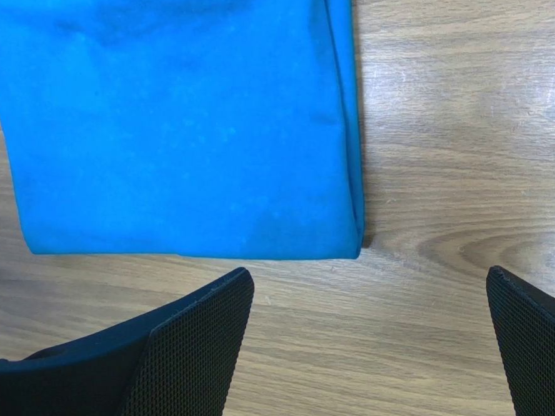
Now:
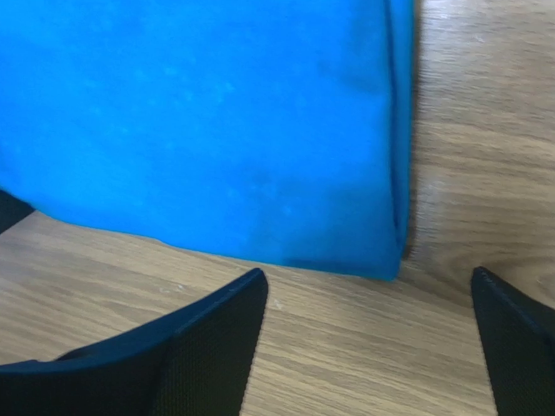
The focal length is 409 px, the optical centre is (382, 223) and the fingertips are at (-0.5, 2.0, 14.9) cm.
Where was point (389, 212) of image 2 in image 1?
[350, 208]
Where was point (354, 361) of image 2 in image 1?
[332, 341]
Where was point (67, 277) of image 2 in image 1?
[81, 305]
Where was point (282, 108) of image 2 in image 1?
[271, 142]
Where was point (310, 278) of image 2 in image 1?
[293, 273]
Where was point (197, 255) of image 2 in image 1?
[201, 266]
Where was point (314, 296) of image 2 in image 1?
[298, 288]
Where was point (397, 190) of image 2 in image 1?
[353, 193]
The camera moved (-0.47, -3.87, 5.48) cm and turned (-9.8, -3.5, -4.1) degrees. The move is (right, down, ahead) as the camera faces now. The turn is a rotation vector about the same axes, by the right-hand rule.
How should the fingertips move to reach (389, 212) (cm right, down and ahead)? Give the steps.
Same point in image 1: (350, 208)
Lens distortion: small
Without the rotation = (350, 208) rotated by (9.8, 3.5, 4.1) degrees = (378, 136)
Parallax in y = 136 - 212 = -76 px
Pixels from centre = 136 - 223 = -87 px
Depth = (focal length * move down - pixels from centre * move ahead) / parallax = (409 * (-3.87) - (-87) * 5.48) / (-76) = (-1582.83 - (-476.76)) / (-76) = -1106.07 / (-76) = 14.6 cm
Right of the camera = (x - centre x) * depth / focal length = (389 - 382) * 14.6 / 409 = 0.2 cm
Down from the camera = (y - centre y) * depth / focal length = (212 - 223) * 14.6 / 409 = -0.4 cm
From the fingertips = (right, down, depth) - fingertips = (0.2, -0.4, 14.6) - (-0.5, 2.0, 14.9) = (0.7, -2.4, -0.3) cm
Between the fingers? no
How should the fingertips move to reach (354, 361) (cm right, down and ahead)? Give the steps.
Same point in image 1: (332, 341)
Lens distortion: small
Without the rotation = (332, 341) rotated by (9.8, 3.5, 4.1) degrees = (353, 265)
Parallax in y = 265 - 361 = -96 px
Pixels from centre = 265 - 223 = 42 px
Depth = (focal length * move down - pixels from centre * move ahead) / parallax = (409 * (-3.87) - 42 * 5.48) / (-96) = (-1582.83 - 230.16) / (-96) = -1812.99 / (-96) = 18.9 cm
Right of the camera = (x - centre x) * depth / focal length = (354 - 382) * 18.9 / 409 = -1.3 cm
Down from the camera = (y - centre y) * depth / focal length = (361 - 223) * 18.9 / 409 = 6.4 cm
From the fingertips = (right, down, depth) - fingertips = (-1.3, 6.4, 18.9) - (-0.5, 2.0, 14.9) = (-0.8, 4.4, 4.0) cm
Between the fingers? no
